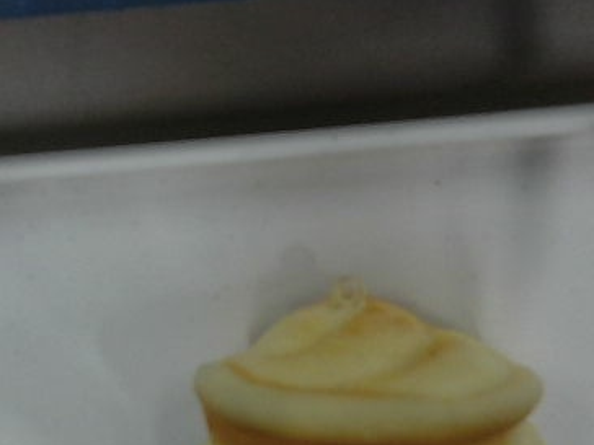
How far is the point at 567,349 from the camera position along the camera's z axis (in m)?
0.146

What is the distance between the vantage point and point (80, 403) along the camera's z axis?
0.506 feet

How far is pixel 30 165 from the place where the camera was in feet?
0.427

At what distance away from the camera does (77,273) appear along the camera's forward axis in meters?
0.143

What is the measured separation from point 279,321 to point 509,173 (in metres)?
0.049

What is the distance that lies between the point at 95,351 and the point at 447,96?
8.3cm

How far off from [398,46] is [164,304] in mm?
64

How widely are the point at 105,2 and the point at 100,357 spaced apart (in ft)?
0.221

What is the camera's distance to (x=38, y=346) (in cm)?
14.9

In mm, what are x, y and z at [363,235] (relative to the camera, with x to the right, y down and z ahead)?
(12, 2, 138)

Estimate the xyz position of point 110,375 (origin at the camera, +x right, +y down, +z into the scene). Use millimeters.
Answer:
(-37, 31, 151)

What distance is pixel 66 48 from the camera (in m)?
0.129

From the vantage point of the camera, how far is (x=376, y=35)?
0.126 meters

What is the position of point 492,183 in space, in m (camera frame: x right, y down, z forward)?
(0.034, -0.007, 0.134)

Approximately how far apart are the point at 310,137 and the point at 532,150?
39mm

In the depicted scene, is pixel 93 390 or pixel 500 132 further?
pixel 93 390

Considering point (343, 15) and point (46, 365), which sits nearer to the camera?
point (343, 15)

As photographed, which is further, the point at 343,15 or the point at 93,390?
the point at 93,390

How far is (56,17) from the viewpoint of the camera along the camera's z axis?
5.00 inches

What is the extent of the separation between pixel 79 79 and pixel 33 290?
0.137 ft

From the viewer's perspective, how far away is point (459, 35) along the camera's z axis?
0.126 m
